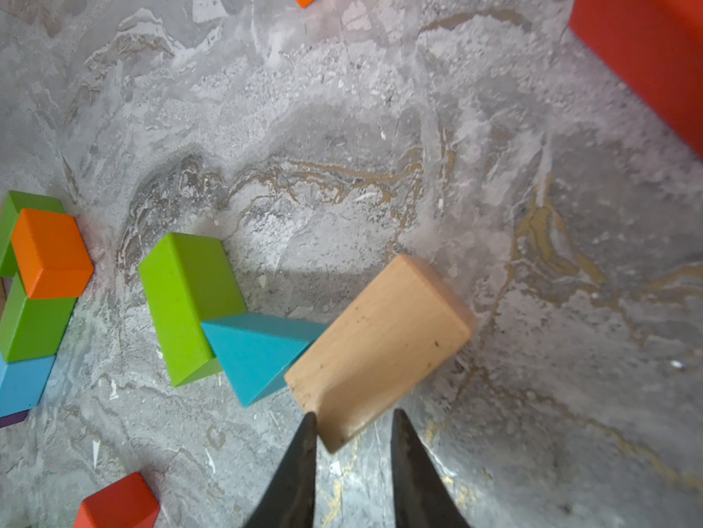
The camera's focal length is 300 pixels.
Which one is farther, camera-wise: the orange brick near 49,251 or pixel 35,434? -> pixel 35,434
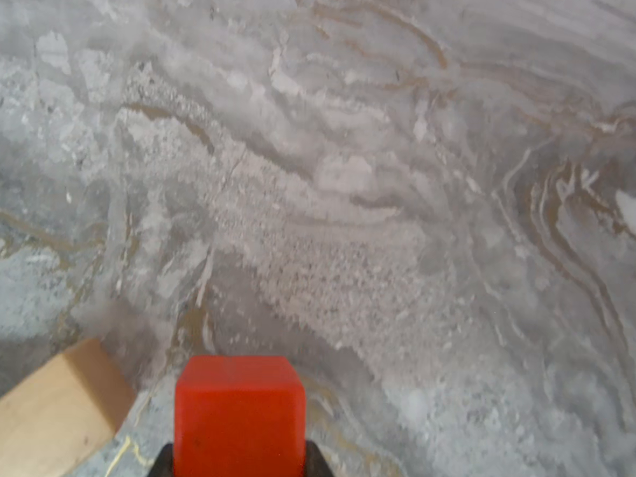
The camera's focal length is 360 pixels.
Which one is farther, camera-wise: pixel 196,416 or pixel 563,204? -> pixel 563,204
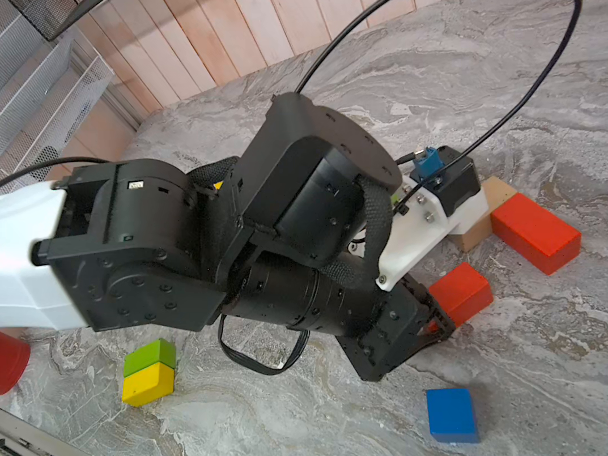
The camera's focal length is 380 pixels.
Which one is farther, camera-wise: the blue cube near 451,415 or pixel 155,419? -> pixel 155,419
